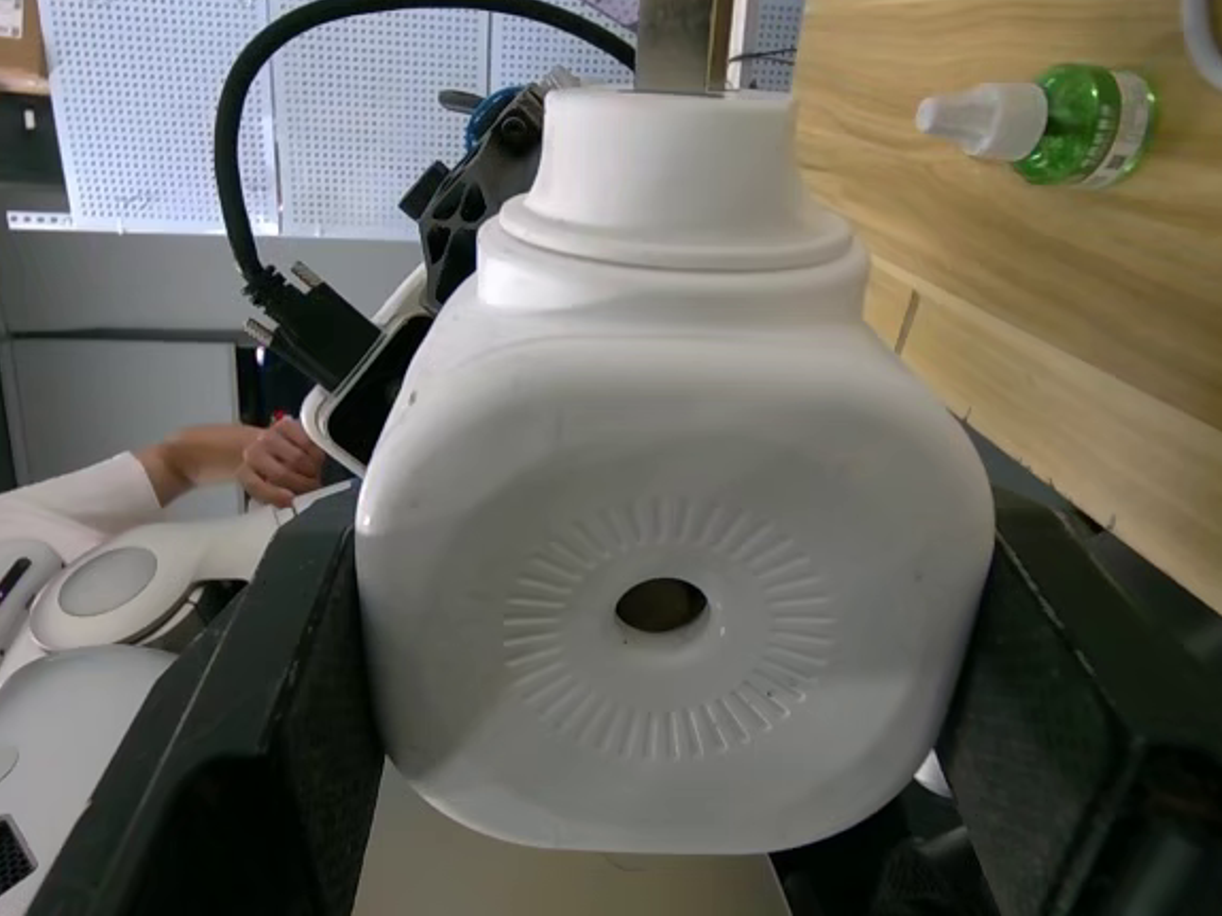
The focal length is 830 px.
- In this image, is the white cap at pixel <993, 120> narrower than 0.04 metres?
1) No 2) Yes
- 2
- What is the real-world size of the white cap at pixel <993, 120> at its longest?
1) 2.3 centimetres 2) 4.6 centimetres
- 2
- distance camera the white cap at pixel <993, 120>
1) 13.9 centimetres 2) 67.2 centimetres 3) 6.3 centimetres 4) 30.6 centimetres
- 4
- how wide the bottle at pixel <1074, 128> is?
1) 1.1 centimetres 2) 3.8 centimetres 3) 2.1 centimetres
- 2
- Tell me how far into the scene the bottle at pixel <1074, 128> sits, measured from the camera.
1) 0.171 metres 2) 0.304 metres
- 2
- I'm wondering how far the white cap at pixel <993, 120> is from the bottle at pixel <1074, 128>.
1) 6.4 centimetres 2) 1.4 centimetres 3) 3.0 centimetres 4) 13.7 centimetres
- 3
